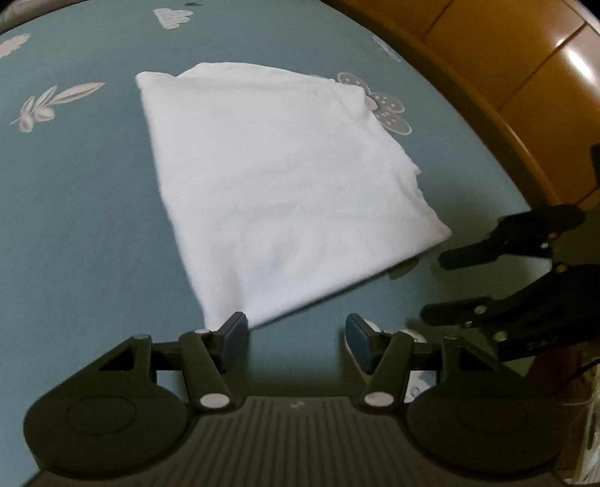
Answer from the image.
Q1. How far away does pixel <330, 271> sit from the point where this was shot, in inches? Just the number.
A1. 6.9

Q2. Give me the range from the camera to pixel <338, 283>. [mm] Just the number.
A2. 174

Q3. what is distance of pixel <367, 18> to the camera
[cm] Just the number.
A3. 50.2

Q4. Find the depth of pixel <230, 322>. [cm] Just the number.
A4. 12.4

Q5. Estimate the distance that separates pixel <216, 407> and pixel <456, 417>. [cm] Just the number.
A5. 6.0

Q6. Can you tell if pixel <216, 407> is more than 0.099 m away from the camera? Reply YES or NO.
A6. NO.

